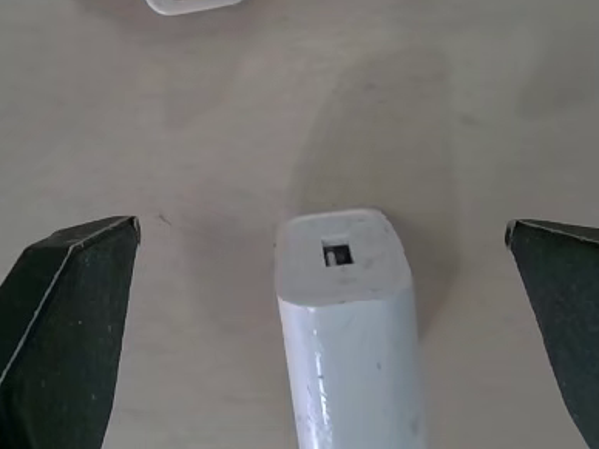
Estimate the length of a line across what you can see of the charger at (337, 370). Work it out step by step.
Actual size ≈ 2.2 cm
Endpoints: (289, 375), (419, 363)
Size in the image = √((419 − 289)² + (375 − 363)²) = 131 px
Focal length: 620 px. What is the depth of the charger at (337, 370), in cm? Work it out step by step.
Distance from the camera = focal length × actual size ÷ size in the image = 620 × 2.2 ÷ 131 = 10.4 cm
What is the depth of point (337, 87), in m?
0.12
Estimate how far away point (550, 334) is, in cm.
9.2
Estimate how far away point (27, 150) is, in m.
0.12
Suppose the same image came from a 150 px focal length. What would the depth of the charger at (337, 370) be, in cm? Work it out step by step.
Distance from the camera = focal length × actual size ÷ size in the image = 150 × 2.2 ÷ 131 = 2.5 cm
